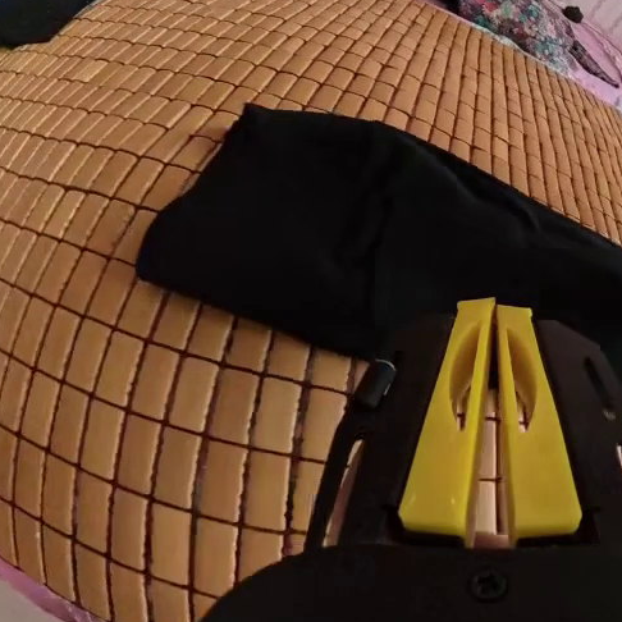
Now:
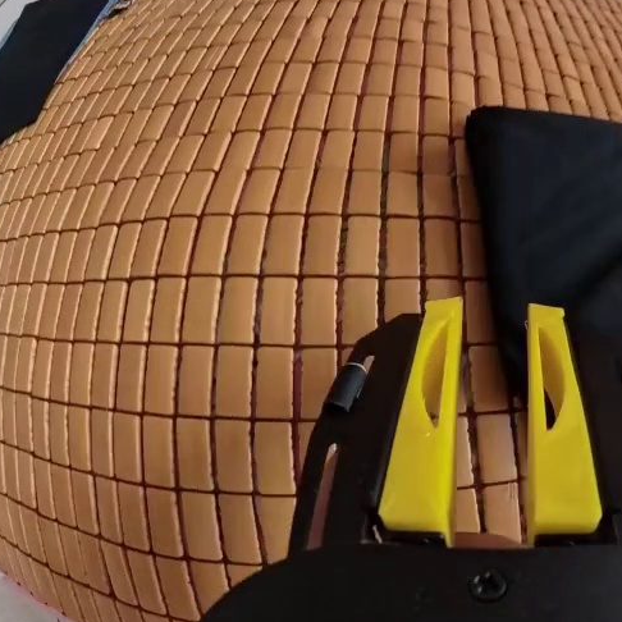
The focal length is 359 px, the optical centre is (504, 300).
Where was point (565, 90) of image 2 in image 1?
[491, 147]
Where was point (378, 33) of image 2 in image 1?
[339, 63]
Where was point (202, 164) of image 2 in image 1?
[160, 123]
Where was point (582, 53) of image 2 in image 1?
[520, 123]
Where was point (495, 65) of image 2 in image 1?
[432, 113]
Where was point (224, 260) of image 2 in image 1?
[140, 199]
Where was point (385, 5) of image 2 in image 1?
[356, 44]
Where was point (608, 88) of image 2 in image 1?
[535, 156]
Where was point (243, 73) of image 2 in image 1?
[219, 62]
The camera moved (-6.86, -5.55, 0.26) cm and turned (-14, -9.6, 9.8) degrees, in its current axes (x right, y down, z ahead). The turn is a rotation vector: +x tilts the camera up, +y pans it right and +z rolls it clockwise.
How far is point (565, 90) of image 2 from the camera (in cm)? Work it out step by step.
Match in image 1: (491, 147)
Lens distortion: too large to triangulate
Estimated depth: about 41.5 cm
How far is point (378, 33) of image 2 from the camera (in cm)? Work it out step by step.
Match in image 1: (339, 63)
Lens distortion: too large to triangulate
Estimated depth: about 34.5 cm
